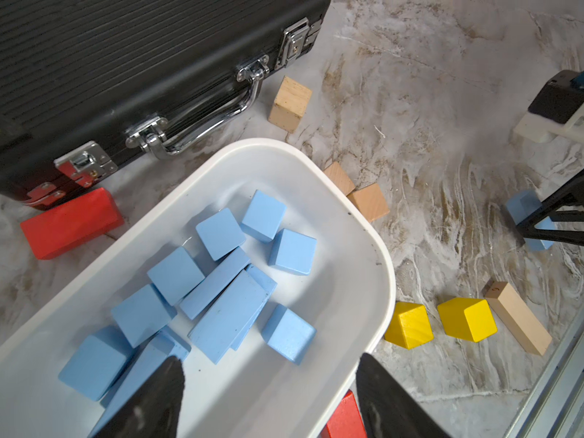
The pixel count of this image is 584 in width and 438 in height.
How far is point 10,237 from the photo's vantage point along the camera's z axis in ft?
0.552

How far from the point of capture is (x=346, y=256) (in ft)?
0.730

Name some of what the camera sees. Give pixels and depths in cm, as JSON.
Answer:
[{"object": "white tray", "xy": [379, 265], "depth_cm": 19.1}, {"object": "red block", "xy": [70, 224], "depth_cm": 16.9}]

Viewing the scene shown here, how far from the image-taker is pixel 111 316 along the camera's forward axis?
0.172m

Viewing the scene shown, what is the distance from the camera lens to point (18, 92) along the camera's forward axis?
0.136m

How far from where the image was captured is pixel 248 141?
6.65 inches

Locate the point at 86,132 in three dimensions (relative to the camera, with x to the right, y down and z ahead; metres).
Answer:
(-0.130, -0.051, 0.145)

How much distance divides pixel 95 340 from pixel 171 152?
0.141m

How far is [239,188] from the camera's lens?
0.222 meters

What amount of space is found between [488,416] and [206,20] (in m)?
0.428

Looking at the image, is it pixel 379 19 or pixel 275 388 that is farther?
pixel 379 19

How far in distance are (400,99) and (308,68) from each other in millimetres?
117

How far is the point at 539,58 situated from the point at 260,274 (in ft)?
1.662

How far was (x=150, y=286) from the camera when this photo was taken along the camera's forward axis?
0.163 m

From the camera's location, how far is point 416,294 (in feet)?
0.869

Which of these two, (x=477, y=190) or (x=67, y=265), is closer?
(x=67, y=265)

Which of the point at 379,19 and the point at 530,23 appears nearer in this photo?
the point at 379,19

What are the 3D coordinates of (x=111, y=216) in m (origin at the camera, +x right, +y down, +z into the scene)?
(-0.141, -0.002, 0.179)
